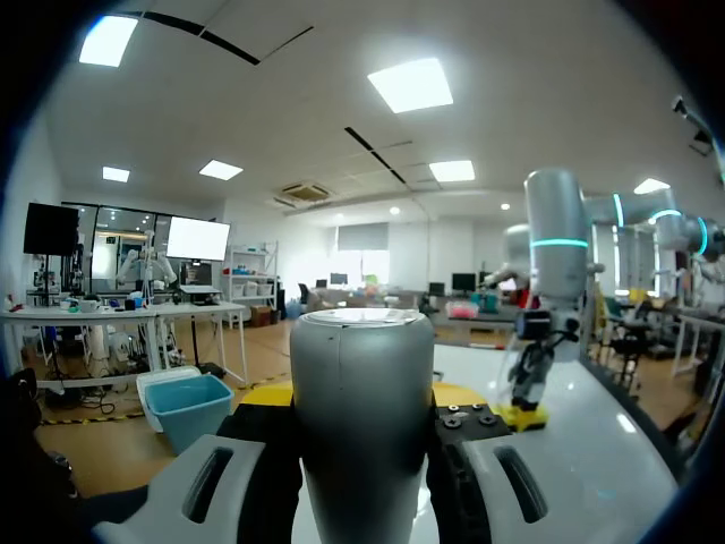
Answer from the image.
- What distance is the surface at (279, 244) from the camera at? Write numbers in words.
- Five hundred nine centimetres.
- how far away is the surface at (296, 103) from the surface at (555, 317)
Write numbers in words.
- Two hundred fifty-two centimetres.
- what is distance of the surface at (555, 317) to the camera
Write numbers in words.
- Twenty-six centimetres.
- I want to know how far the surface at (211, 347) is from the surface at (177, 223). Write numbers in words.
- One hundred eighty-four centimetres.
